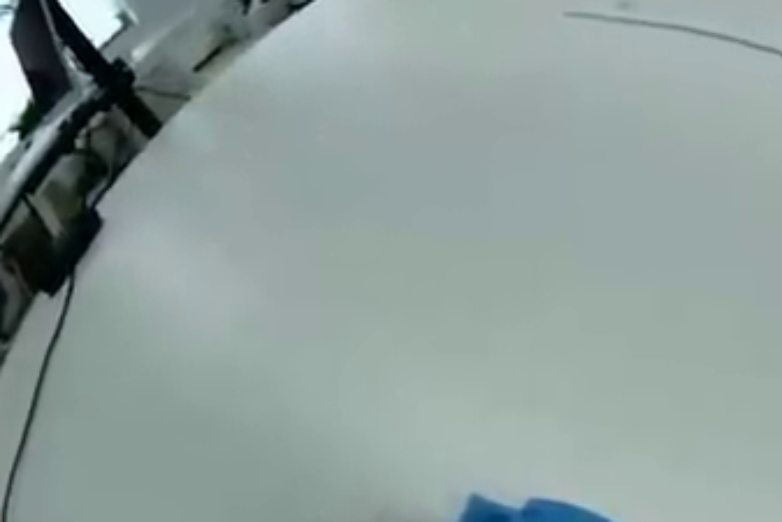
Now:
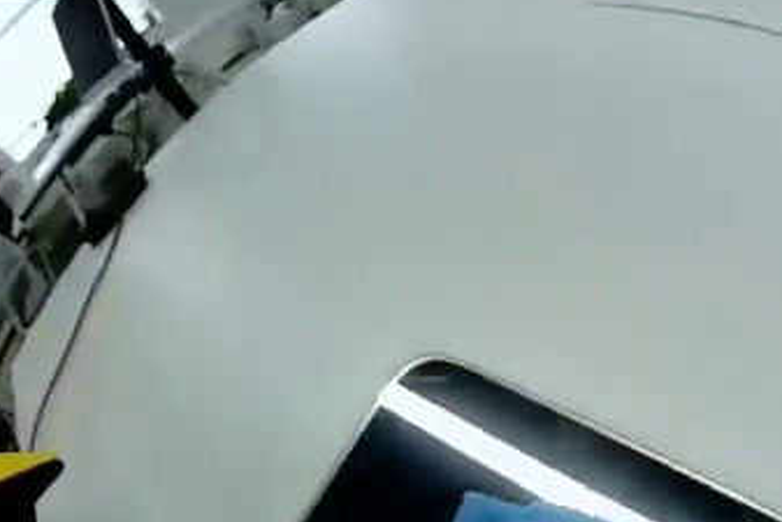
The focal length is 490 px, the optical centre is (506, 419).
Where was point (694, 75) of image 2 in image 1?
[698, 109]
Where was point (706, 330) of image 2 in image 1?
[709, 477]
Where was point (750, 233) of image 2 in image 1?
[764, 339]
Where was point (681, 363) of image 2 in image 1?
[678, 519]
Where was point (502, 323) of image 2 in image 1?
[476, 462]
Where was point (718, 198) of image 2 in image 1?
[728, 289]
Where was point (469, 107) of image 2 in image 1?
[436, 152]
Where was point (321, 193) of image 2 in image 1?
[273, 262]
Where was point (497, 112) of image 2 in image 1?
[468, 160]
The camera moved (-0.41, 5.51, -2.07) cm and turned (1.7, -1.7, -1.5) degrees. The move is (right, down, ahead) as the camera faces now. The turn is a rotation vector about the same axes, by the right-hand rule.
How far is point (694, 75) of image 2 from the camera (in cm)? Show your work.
Match in image 1: (698, 109)
Lens distortion: too large to triangulate
Estimated depth ≈ 22.4 cm
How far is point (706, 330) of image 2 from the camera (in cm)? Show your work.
Match in image 1: (709, 477)
Lens distortion: too large to triangulate
Estimated depth ≈ 16.1 cm
